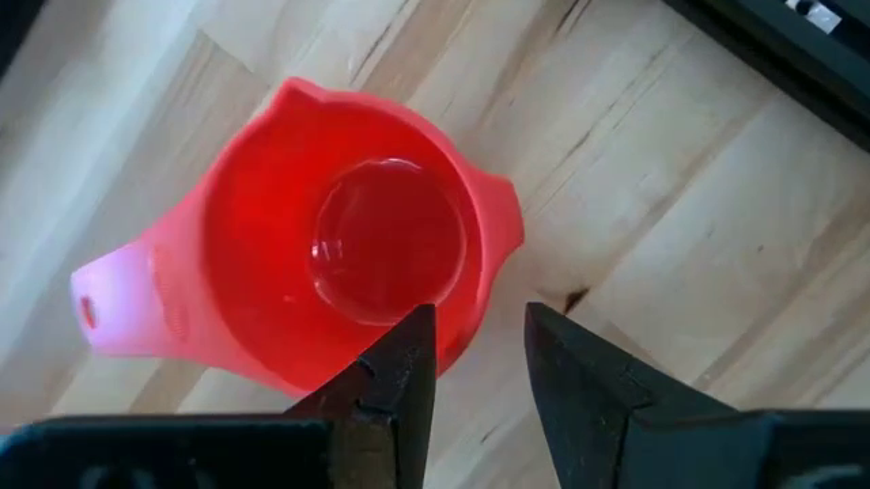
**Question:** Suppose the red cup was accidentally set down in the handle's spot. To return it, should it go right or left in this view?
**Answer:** right

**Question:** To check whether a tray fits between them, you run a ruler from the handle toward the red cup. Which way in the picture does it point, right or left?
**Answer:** right

